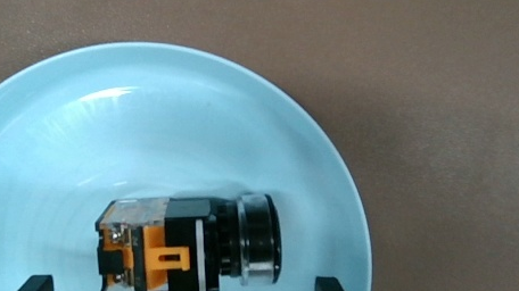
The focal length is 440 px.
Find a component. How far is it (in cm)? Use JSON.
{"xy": [164, 246], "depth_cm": 15.8}
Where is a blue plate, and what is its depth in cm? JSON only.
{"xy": [106, 123], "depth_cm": 18.3}
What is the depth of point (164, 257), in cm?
15.8
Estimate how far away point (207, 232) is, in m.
0.158
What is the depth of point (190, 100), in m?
0.180
